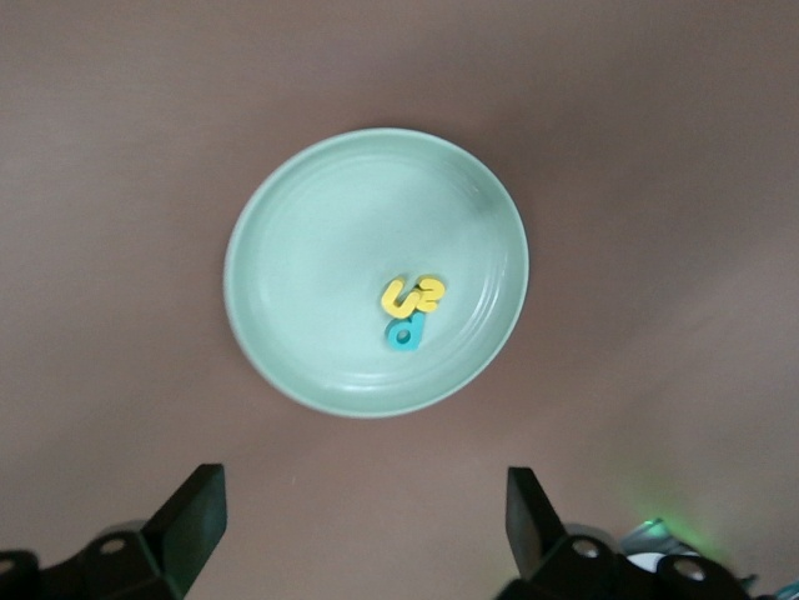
| the green plate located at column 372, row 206 from gripper fingertips | 198 mm. |
